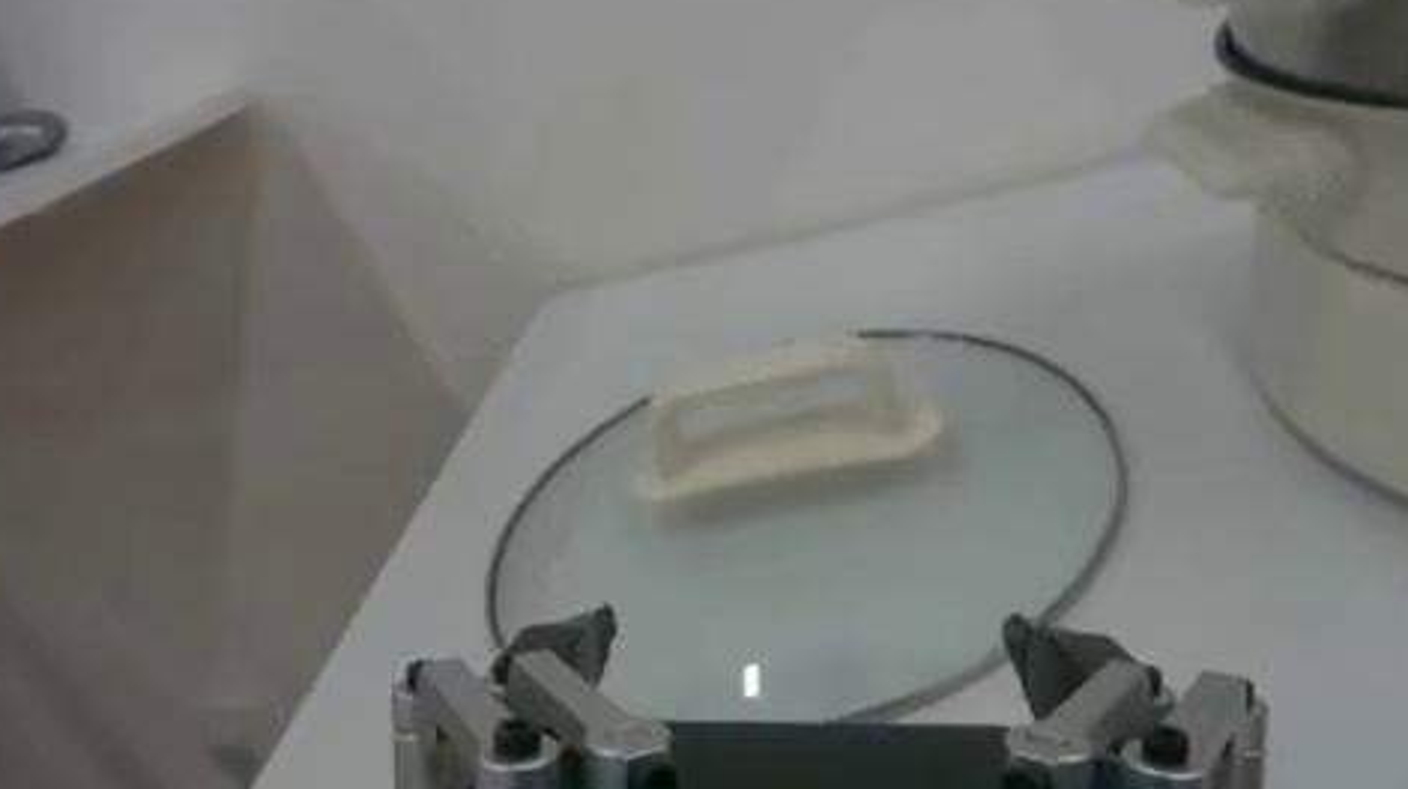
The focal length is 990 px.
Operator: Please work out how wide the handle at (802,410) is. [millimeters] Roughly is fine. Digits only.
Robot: 53
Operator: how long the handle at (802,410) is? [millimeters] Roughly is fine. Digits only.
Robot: 111
